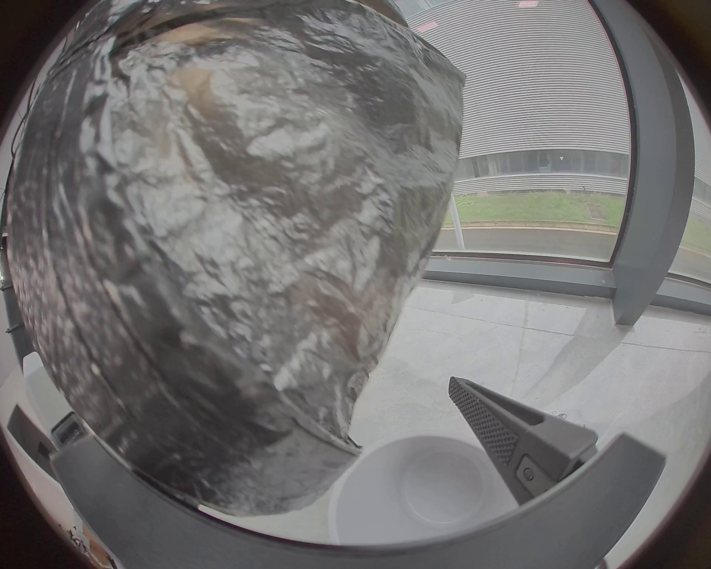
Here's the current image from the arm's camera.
From where the picture was taken, the spot at (504,391) is about 316 mm away.
